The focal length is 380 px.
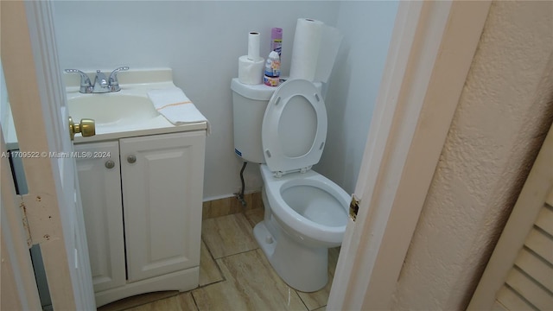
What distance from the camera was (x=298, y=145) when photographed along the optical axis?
182cm

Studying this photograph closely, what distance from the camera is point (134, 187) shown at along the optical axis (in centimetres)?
136

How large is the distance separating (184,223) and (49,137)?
1.01 m

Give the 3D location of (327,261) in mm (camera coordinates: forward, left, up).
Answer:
(1773, -236, -494)

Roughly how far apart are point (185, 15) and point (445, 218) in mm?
1407

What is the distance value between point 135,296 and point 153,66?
1.00 m

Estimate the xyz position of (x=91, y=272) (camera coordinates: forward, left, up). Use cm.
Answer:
(139, 68, -43)

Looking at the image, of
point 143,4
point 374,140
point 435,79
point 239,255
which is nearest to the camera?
point 435,79

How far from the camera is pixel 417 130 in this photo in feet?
1.93

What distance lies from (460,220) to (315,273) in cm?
123

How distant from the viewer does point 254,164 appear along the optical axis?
2.15 m

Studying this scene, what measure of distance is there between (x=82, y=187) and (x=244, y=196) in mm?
1055

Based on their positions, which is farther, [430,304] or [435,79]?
[430,304]

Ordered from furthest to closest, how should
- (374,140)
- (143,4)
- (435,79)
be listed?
(143,4), (374,140), (435,79)

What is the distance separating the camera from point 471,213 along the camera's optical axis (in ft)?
1.90

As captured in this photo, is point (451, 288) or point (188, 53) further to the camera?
point (188, 53)

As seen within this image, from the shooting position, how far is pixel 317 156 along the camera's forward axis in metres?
1.87

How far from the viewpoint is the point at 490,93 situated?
54 cm

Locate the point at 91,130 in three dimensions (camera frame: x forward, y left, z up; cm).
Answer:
(87, 42, 6)

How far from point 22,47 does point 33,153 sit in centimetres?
15

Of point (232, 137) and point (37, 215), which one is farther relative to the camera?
point (232, 137)

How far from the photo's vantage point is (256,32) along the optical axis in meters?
1.80

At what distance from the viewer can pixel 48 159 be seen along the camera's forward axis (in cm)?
55
